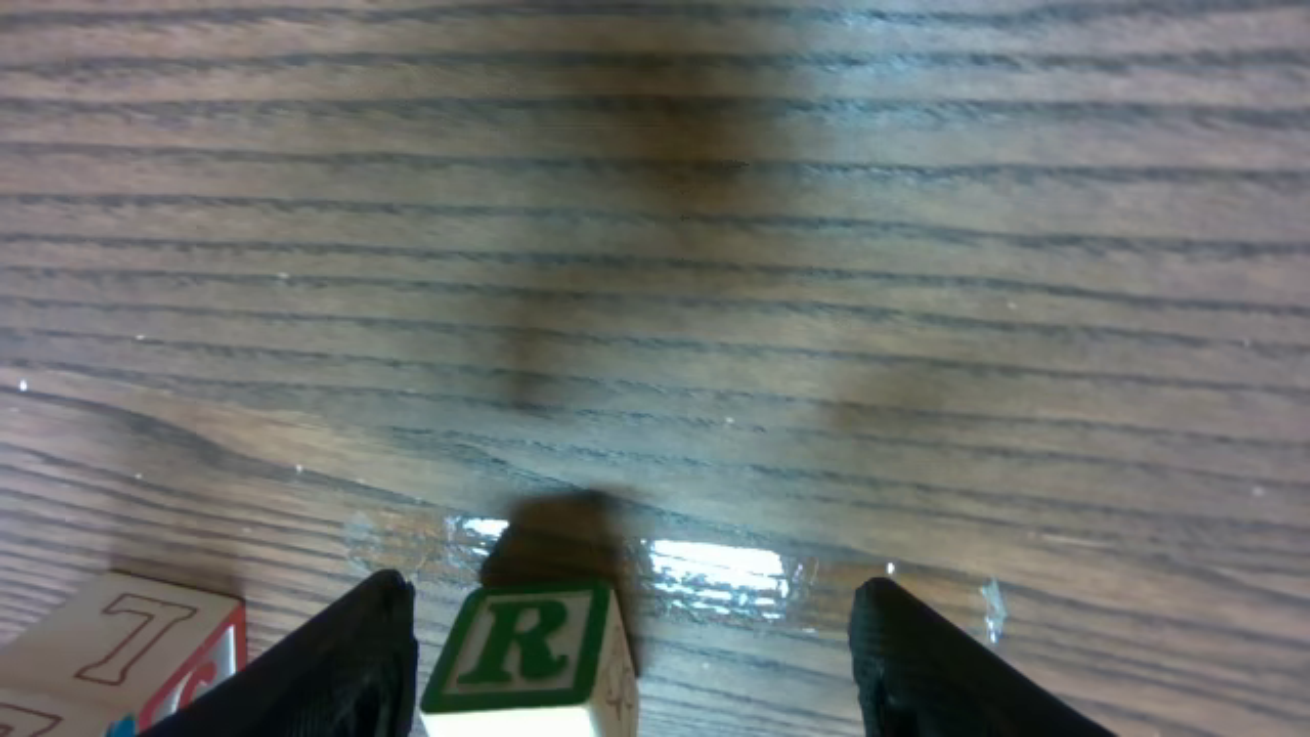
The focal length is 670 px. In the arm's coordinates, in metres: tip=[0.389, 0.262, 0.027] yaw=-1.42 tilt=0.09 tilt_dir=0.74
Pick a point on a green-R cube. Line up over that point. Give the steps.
Green-R cube: pixel (535, 676)
Spot straight below the gripper: (657, 493)
Gap right in the image ~ -0.018 m
Gap up in the image ~ -0.016 m
Image right, in the arm's axes = (cos(yaw), sin(yaw)) = (cos(-1.42), sin(-1.42)) = (0.150, -0.989)
Image up, in the arm's axes = (-sin(yaw), cos(yaw)) = (0.989, 0.150)
Move = gap right * image right + gap up * image up = -0.018 * (0.150, -0.989) + (-0.016) * (0.989, 0.150) = (-0.019, 0.015) m
Target = tip + move = (0.389, 0.262) + (-0.019, 0.015) = (0.370, 0.277) m
Length of the move = sqrt((-0.019)**2 + 0.015**2) = 0.024 m
Lined up before the move (within 0.02 m)? 0.024 >= 0.02, so no
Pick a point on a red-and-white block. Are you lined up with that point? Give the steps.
Red-and-white block: pixel (138, 645)
Spot straight below the gripper: (657, 493)
Gap right in the image ~ -0.098 m
Gap up in the image ~ -0.028 m
Image right, in the arm's axes = (cos(yaw), sin(yaw)) = (cos(-1.42), sin(-1.42)) = (0.150, -0.989)
Image up, in the arm's axes = (-sin(yaw), cos(yaw)) = (0.989, 0.150)
Move = gap right * image right + gap up * image up = -0.098 * (0.150, -0.989) + (-0.028) * (0.989, 0.150) = (-0.042, 0.093) m
Target = tip + move = (0.389, 0.262) + (-0.042, 0.093) = (0.347, 0.355) m
Length of the move = sqrt((-0.042)**2 + 0.093**2) = 0.102 m
Lined up (within 0.02 m)? 0.102 >= 0.02, so no
